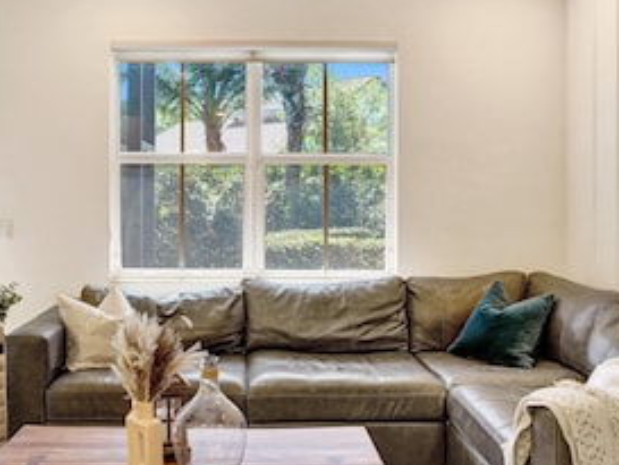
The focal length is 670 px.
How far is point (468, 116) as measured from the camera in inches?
170

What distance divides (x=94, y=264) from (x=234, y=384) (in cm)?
144

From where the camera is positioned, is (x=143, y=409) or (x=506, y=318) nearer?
(x=143, y=409)

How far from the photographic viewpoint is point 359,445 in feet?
8.26

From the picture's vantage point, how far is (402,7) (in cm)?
425

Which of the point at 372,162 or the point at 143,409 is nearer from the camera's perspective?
the point at 143,409

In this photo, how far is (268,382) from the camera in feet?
10.7

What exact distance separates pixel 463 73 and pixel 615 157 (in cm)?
103

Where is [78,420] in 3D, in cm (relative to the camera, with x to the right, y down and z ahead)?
(-113, 91, 322)

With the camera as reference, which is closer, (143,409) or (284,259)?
(143,409)

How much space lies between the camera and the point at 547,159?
4.40 m

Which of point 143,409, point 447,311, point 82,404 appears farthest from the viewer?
point 447,311

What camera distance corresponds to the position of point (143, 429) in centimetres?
211

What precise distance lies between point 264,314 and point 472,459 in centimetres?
144

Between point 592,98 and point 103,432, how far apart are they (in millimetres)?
3268

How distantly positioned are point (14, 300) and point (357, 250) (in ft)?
7.06

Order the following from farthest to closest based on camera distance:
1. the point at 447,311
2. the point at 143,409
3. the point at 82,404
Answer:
the point at 447,311 → the point at 82,404 → the point at 143,409

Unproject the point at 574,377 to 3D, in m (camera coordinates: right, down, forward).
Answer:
(1.26, 0.69, 3.38)

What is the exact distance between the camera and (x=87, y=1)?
4.08m

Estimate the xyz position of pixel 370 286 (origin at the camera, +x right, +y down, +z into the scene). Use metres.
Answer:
(0.35, 0.31, 4.01)

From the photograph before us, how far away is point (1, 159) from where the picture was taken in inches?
161

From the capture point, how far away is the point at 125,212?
14.2 feet

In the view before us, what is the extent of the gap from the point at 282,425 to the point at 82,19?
9.03ft
